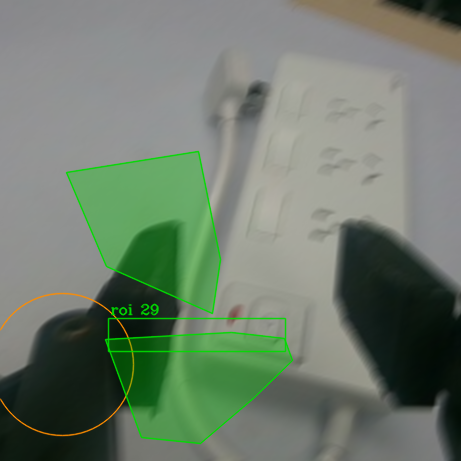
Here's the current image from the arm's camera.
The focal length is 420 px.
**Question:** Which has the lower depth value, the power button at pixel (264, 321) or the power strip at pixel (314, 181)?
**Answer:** the power button

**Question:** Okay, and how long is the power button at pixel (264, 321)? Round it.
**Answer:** 2 centimetres

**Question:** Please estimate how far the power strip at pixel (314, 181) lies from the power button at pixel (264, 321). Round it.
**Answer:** 9 centimetres

